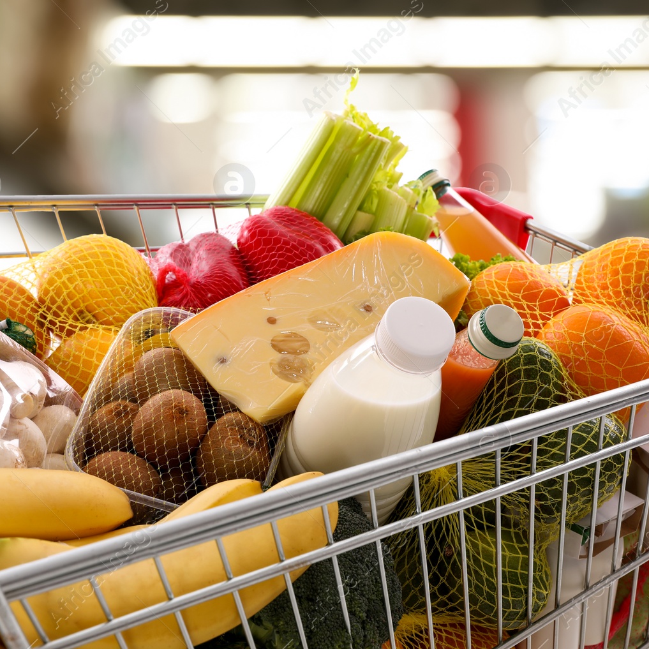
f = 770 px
| the orange mesh net bag near <600, 284> z distance from camera | 638 mm |
| depth of the plastic wrap on cheese | 578 mm |
| the yellow banana near <187, 508> range from camera | 417 mm |
